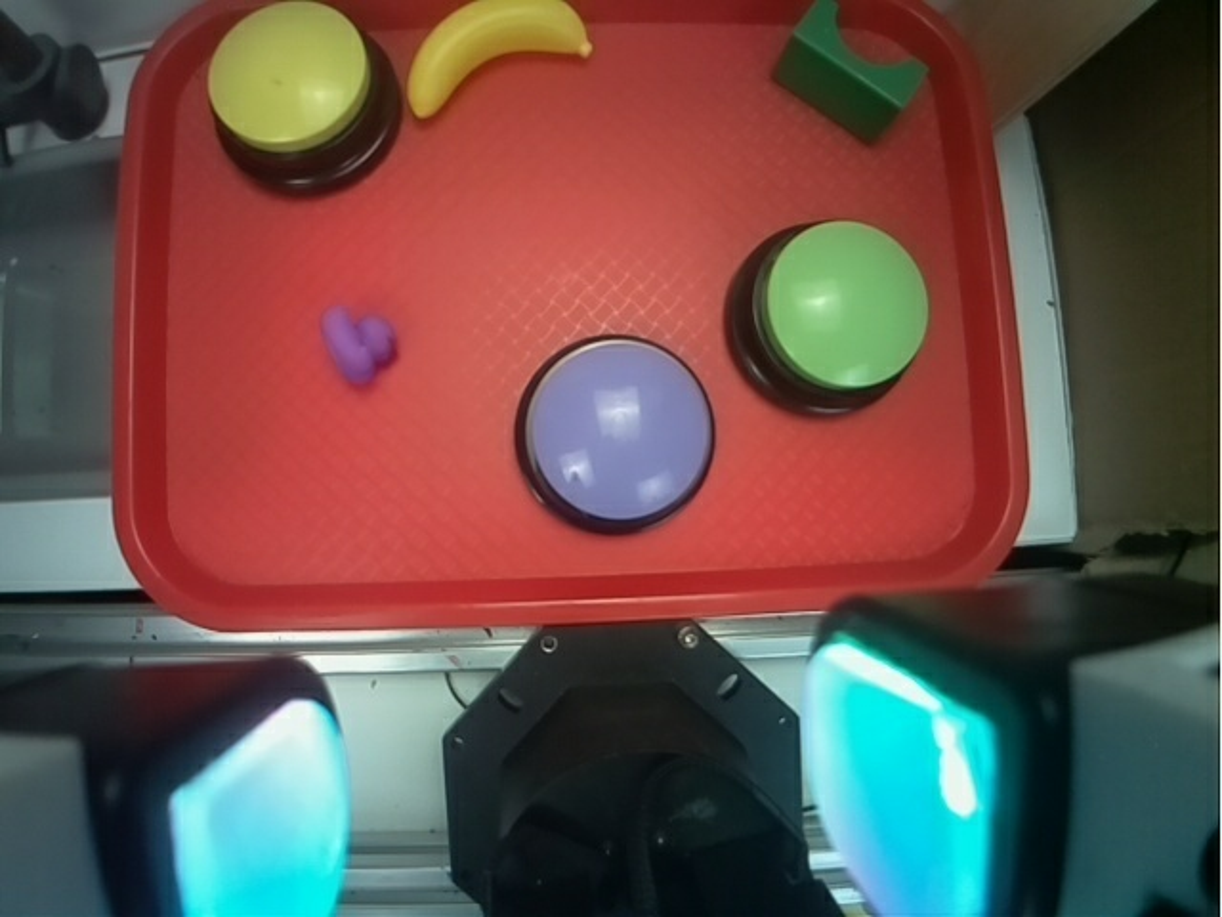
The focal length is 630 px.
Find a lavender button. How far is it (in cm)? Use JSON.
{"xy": [615, 428], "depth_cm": 25.4}
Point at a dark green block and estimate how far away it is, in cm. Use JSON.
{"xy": [850, 67], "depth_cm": 26.8}
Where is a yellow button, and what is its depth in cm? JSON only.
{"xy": [291, 75], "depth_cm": 25.4}
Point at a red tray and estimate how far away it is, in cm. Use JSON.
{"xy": [571, 583], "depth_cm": 27.9}
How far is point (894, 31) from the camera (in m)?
0.297
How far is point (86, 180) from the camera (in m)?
0.284
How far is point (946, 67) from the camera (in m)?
0.291
